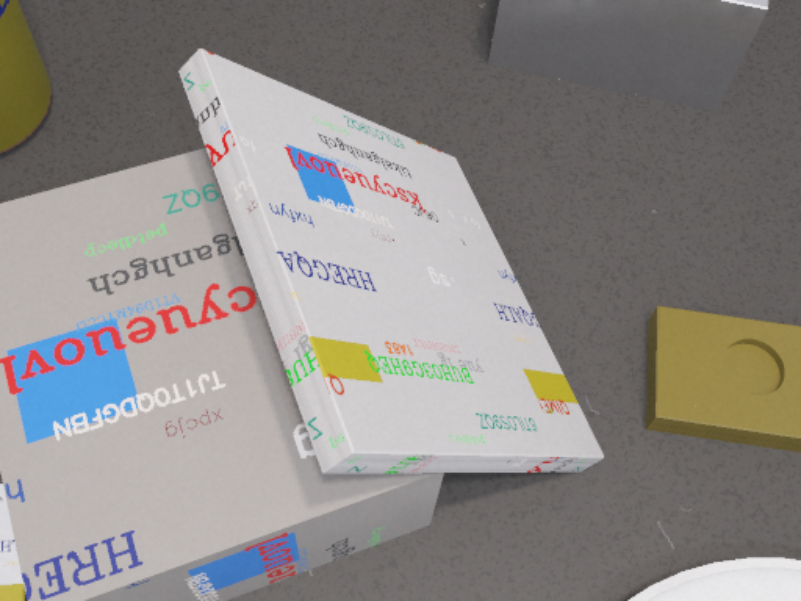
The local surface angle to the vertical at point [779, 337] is 90 deg.
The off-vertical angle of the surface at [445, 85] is 90 deg.
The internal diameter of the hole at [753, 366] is 1.9 centimeters.
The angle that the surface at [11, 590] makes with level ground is 20 deg.
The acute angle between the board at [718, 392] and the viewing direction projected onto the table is 87 deg.
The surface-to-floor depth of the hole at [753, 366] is 0.4 centimeters.
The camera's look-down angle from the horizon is 62 deg.
